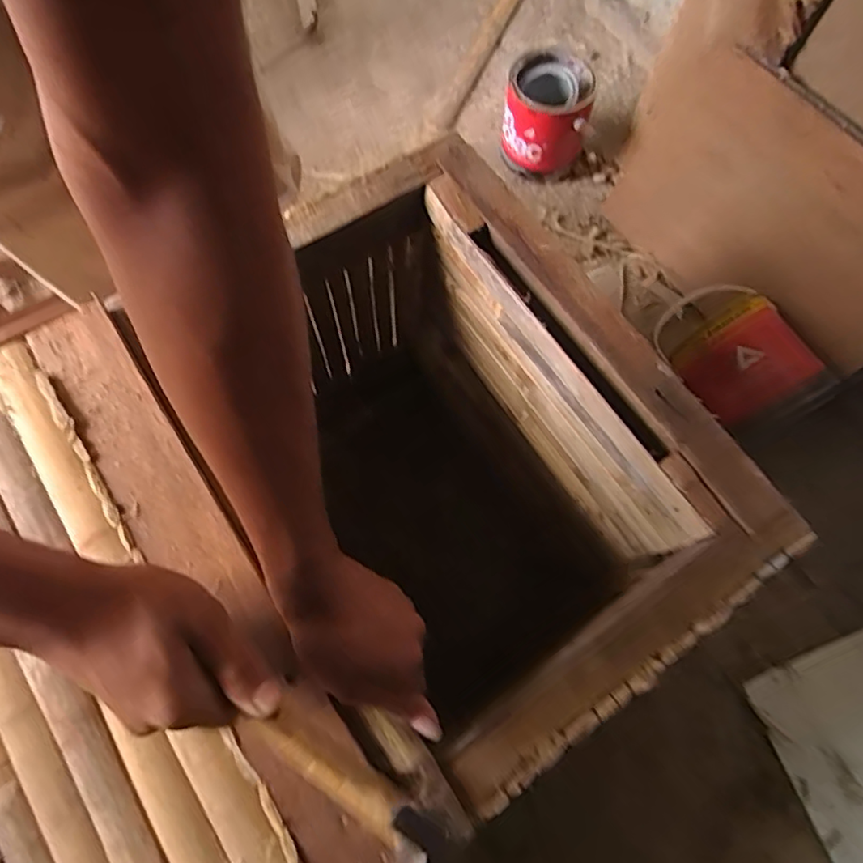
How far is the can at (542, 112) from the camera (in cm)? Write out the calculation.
Endpoints: (548, 46), (547, 178)
True size ≈ 23.9 cm
Size in pixels = sqrt((548 - 547)^2 + (178 - 46)^2) = 132 px
Focal length ≈ 560 px
Distance from the camera = focal length * true size / size in pixels = 560 * 23.9 / 132 = 101.4 cm
